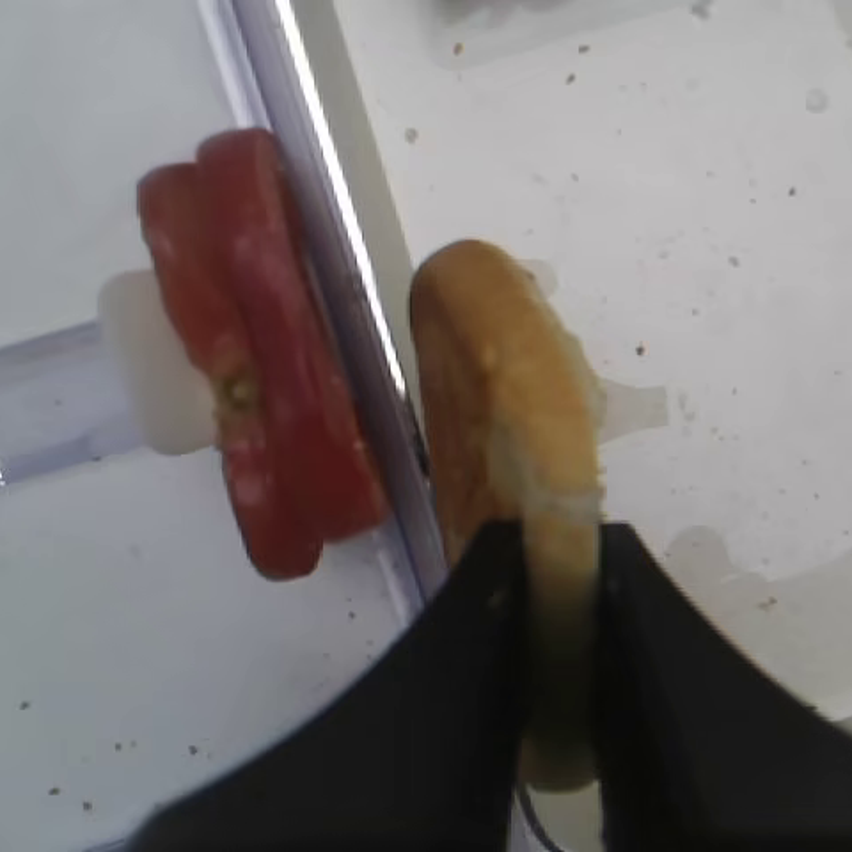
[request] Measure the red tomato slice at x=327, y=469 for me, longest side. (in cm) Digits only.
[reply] 8.6
